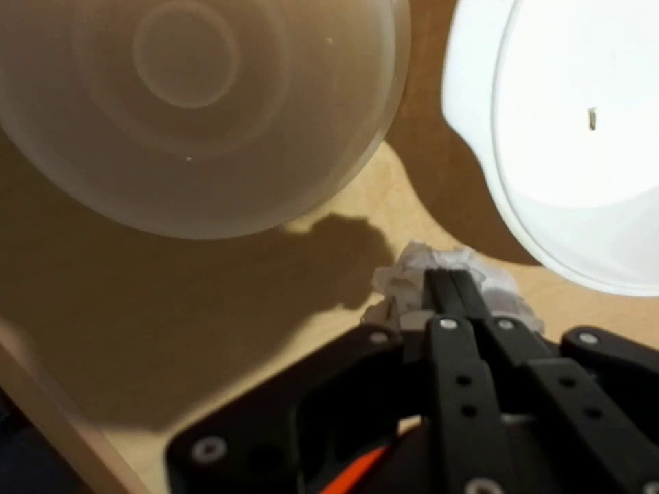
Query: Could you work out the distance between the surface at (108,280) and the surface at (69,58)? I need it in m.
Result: approximately 0.14 meters
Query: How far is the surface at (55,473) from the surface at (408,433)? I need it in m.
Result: approximately 0.64 meters
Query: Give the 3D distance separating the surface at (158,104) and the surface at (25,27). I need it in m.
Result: approximately 0.05 meters
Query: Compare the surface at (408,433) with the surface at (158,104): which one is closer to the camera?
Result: the surface at (408,433)
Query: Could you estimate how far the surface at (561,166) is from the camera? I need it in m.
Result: approximately 0.30 meters
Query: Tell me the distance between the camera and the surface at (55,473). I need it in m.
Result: approximately 0.59 meters
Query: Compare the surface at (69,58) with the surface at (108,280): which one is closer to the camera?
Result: the surface at (69,58)
